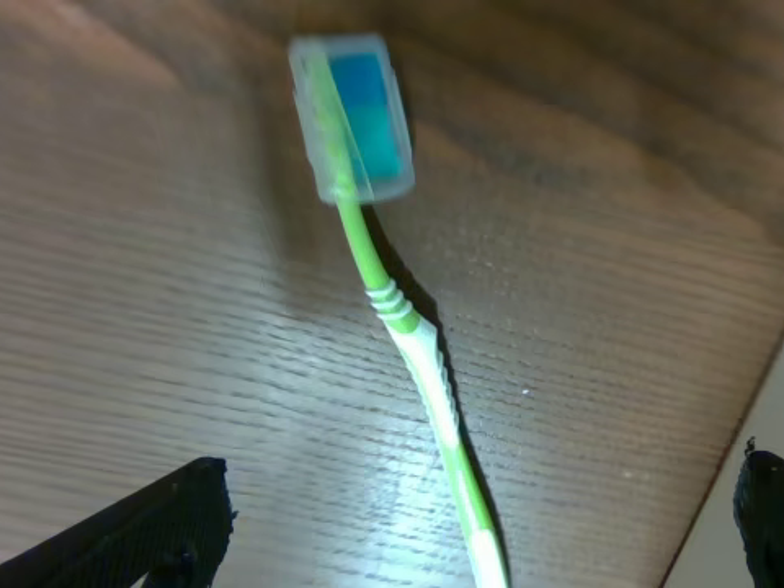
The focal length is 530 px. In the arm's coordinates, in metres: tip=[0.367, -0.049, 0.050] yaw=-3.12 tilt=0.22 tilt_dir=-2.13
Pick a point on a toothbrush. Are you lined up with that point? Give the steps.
Toothbrush: at (412, 332)
Going straight down, the gripper lands at: (443, 353)
Gap right in the picture: about -0.009 m
Gap up in the picture: about 0.007 m
Picture right, in the arm's axes = (cos(yaw), sin(yaw)) = (cos(-3.12), sin(-3.12)) = (-1.000, -0.022)
Picture up, in the arm's axes = (-sin(yaw), cos(yaw)) = (0.022, -1.000)
Move = gap right * picture right + gap up * picture up = -0.009 * (-1.000, -0.022) + 0.007 * (0.022, -1.000) = (0.009, -0.007) m
Goal = tip + move = (0.367, -0.049) + (0.009, -0.007) = (0.376, -0.056) m
Length of the move = sqrt(0.009^2 + (-0.007)^2) = 0.011 m
Lined up (within 0.02 m)? 0.011 < 0.02, so yes
